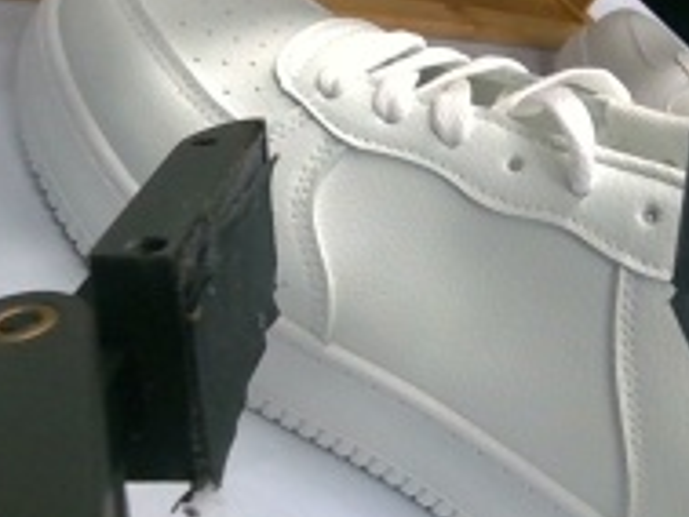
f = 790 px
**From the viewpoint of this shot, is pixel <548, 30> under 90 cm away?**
yes

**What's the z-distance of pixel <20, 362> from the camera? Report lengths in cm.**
Estimated at 7.0 cm.

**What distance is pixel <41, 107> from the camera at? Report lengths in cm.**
About 21.8 cm.

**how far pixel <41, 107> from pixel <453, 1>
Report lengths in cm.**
About 28.6 cm apart.

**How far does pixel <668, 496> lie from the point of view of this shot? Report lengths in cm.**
I'd estimate 17.6 cm.

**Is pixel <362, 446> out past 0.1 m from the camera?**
yes

